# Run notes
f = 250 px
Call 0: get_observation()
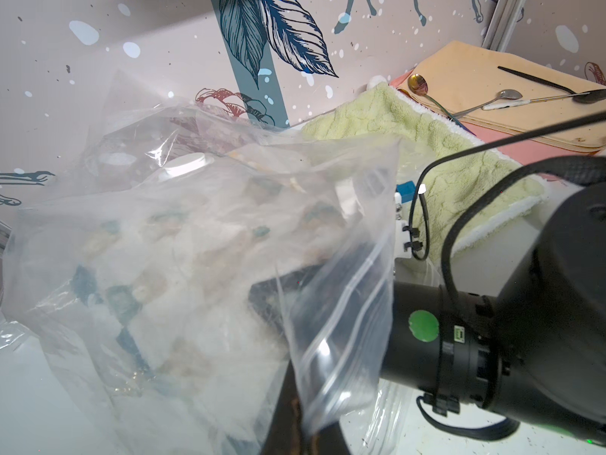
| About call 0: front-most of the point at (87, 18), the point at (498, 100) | The point at (87, 18). |
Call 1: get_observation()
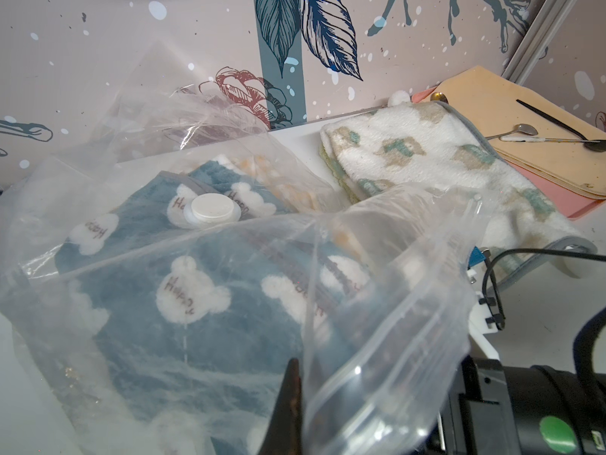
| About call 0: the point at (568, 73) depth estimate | 0.57 meters. |
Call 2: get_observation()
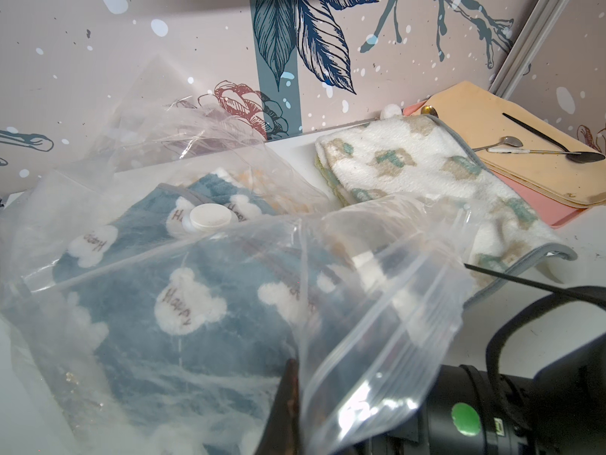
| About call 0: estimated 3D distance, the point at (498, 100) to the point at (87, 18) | 0.74 meters. |
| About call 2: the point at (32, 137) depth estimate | 0.44 meters. |
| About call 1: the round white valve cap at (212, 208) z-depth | 0.30 meters. |
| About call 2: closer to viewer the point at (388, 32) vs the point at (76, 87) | The point at (76, 87). |
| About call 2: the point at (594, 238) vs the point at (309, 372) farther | The point at (594, 238). |
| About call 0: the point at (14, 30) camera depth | 0.35 meters. |
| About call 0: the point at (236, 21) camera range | 0.45 meters. |
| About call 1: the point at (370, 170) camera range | 0.41 meters. |
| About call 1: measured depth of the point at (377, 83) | 0.60 meters. |
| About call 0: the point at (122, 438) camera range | 0.29 meters. |
